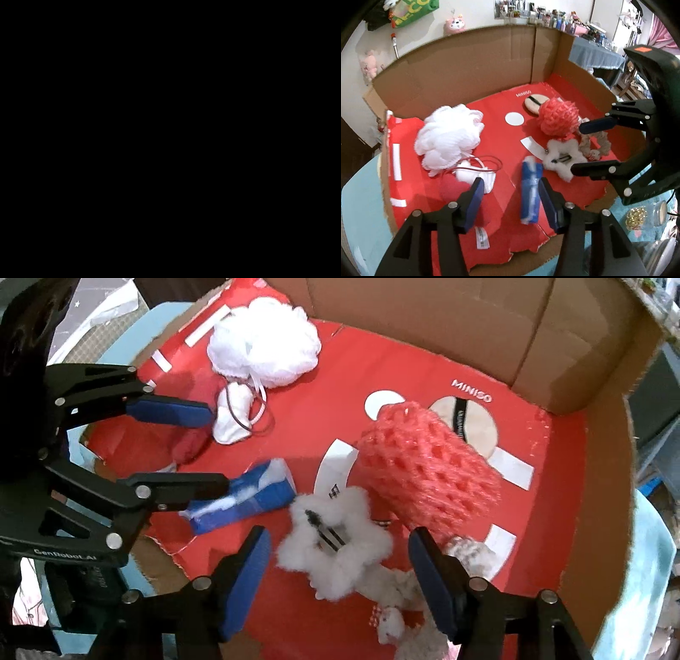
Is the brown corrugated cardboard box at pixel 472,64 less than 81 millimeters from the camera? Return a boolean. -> false
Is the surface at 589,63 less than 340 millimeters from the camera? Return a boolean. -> false
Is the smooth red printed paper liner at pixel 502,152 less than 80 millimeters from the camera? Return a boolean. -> false
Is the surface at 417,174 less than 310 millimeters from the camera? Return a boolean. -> true
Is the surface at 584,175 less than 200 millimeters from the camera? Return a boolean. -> true
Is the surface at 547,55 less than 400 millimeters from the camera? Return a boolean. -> true
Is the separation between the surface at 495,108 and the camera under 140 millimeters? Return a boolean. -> false
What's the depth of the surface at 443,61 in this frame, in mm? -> 141
